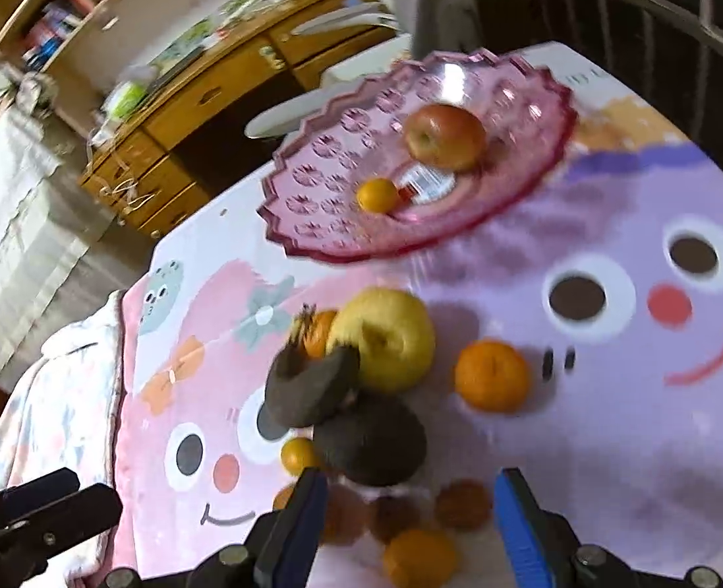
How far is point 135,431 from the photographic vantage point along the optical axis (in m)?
0.396

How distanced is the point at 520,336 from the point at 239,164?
155.4cm

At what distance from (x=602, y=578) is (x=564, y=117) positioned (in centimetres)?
27.9

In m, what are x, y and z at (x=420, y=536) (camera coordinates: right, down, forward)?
(0.030, 0.128, 0.185)

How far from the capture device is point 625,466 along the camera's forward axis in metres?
0.175

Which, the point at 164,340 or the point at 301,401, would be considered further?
the point at 164,340

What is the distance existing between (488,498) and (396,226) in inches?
9.13

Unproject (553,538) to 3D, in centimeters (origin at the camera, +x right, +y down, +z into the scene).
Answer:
(4.1, 5.2, 6.8)

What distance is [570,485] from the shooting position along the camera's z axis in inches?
7.30

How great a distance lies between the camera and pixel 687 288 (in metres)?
0.206

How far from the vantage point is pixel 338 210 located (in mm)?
363

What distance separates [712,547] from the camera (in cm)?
12.3

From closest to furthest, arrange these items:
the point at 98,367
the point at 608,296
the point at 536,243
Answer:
the point at 608,296
the point at 536,243
the point at 98,367

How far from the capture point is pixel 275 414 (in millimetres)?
248

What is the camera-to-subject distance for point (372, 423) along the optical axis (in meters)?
0.209

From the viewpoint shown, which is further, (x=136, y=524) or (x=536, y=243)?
(x=136, y=524)

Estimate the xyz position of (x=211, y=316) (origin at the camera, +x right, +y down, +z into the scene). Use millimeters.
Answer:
(-162, 19, 415)

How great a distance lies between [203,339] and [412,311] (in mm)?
257

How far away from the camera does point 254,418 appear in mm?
317

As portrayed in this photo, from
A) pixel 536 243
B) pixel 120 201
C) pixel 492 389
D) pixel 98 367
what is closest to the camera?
pixel 492 389

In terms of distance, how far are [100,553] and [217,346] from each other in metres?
0.493

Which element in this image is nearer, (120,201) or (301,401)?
(301,401)

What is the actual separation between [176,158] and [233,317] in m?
1.106
